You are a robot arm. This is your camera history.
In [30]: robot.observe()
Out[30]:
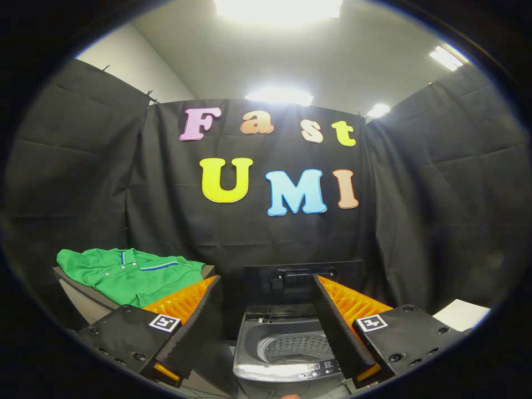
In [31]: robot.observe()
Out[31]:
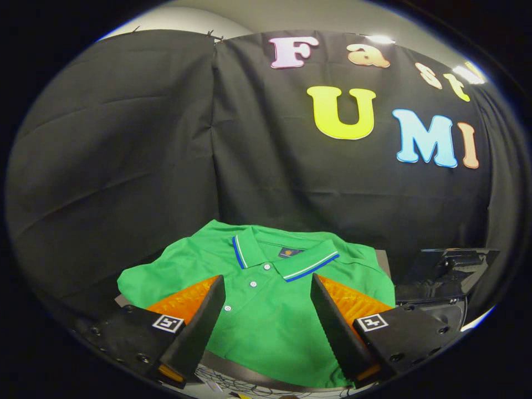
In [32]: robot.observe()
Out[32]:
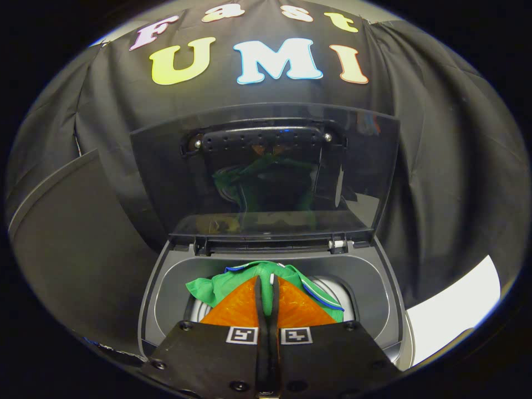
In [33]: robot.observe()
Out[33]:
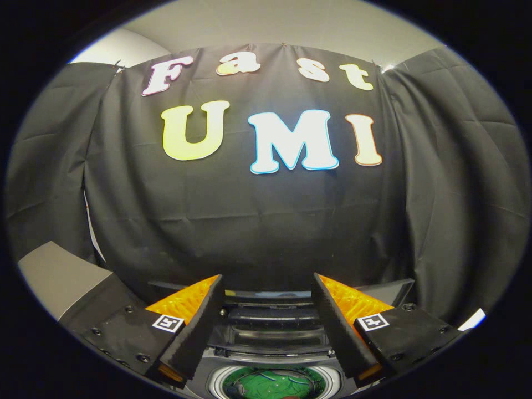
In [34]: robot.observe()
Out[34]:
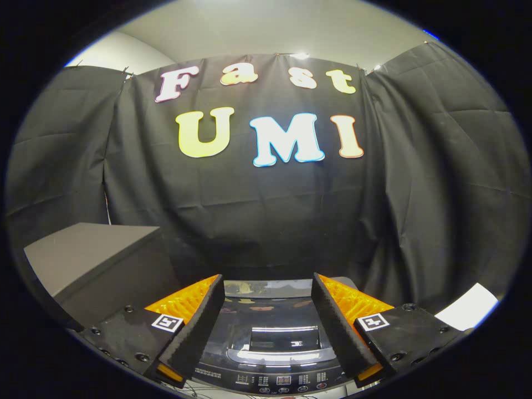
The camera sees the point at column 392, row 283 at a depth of 68.0 cm.
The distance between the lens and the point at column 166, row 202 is 87.2 cm.
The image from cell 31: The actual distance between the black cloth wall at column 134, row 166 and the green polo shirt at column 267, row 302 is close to 69.8 cm.
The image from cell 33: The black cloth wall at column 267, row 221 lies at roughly 71.4 cm from the camera.
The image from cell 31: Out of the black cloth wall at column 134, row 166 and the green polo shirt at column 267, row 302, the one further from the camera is the black cloth wall.
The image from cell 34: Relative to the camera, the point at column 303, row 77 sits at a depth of 85.3 cm.
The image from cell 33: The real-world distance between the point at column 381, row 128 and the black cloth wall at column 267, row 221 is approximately 75.3 cm.
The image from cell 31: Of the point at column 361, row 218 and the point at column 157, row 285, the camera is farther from the point at column 361, row 218.
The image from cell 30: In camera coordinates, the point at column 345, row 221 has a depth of 105.1 cm.
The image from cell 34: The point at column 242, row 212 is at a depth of 87.8 cm.
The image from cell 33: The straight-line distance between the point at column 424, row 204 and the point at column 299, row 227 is 55.1 cm.
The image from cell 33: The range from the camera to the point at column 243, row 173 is 71.6 cm.
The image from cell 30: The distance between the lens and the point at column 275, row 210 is 104.7 cm.
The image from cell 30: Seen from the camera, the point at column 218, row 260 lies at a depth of 97.6 cm.
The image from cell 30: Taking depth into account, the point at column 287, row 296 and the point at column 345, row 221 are 75.9 cm apart.
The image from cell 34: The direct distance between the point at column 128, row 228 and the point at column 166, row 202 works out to 60.1 cm.
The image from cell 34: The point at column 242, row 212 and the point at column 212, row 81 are 94.6 cm apart.
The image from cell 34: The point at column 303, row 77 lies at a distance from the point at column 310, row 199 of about 86.4 cm.
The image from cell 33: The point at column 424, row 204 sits 53.2 cm from the camera.
